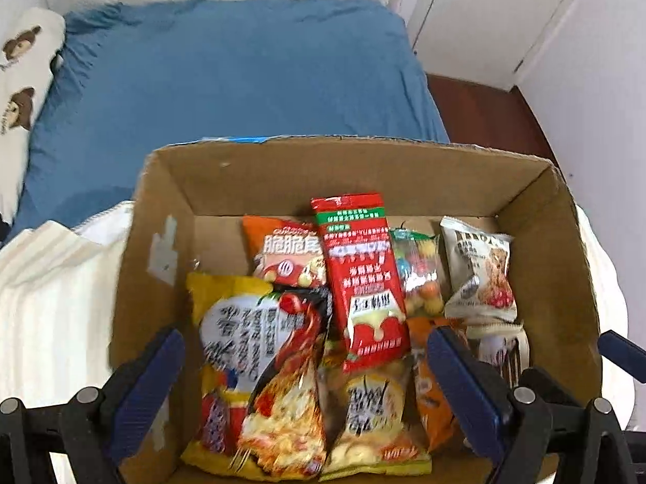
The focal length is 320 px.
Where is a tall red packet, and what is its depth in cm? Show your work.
Position in the image: (361, 280)
Edges: (348, 195), (379, 365)
Size in the image = sqrt((379 - 348)^2 + (365 - 195)^2) = 173 px
Real size ≈ 13.0 cm
Depth = focal length * real size / size in the image = 320 * 13.0 / 173 = 24.0 cm
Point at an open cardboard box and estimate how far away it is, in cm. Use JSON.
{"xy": [405, 166], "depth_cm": 21.9}
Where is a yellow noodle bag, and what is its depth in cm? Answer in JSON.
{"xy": [245, 352], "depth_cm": 20.1}
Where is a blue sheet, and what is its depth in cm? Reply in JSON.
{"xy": [240, 73], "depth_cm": 79.3}
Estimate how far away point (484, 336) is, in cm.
22.3
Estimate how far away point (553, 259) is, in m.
0.215
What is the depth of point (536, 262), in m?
0.235
